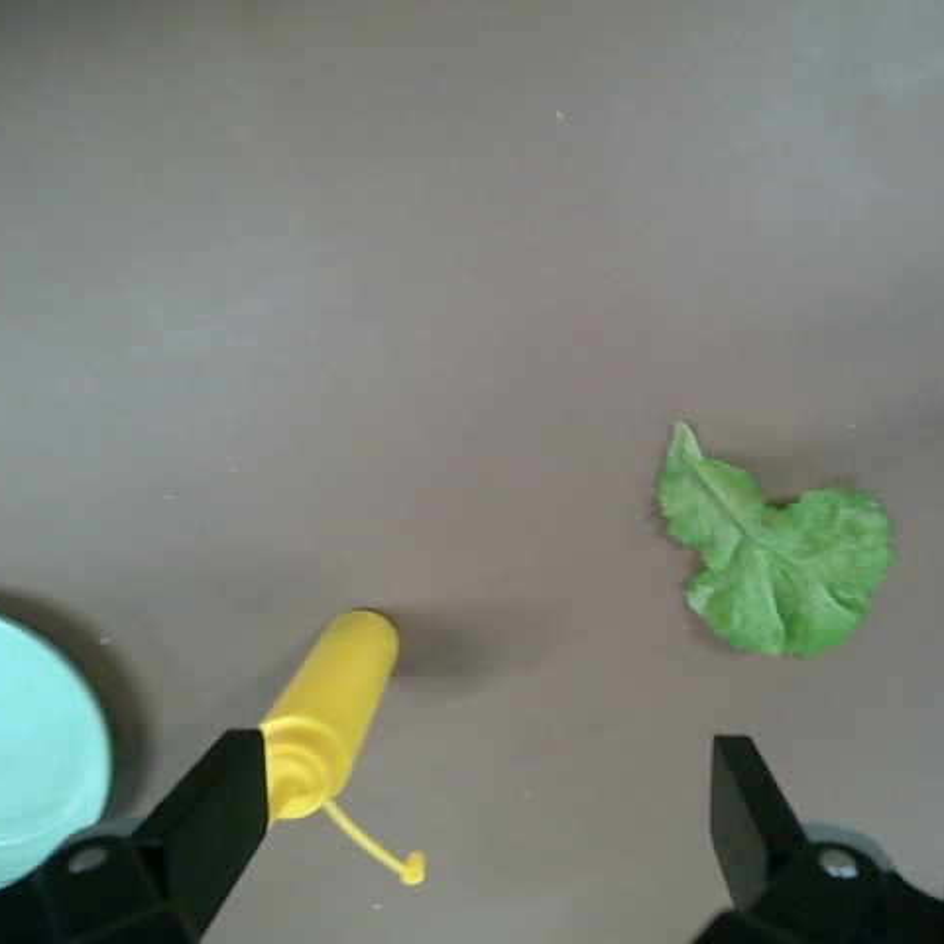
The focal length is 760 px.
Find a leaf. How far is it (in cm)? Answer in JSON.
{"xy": [791, 575], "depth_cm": 46.0}
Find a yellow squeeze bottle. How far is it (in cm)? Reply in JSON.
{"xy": [315, 726], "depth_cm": 34.1}
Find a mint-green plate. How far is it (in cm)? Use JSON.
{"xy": [10, 728], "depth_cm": 48.1}
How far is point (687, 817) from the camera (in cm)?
50.8
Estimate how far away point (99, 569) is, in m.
0.466
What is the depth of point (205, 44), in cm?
40.4
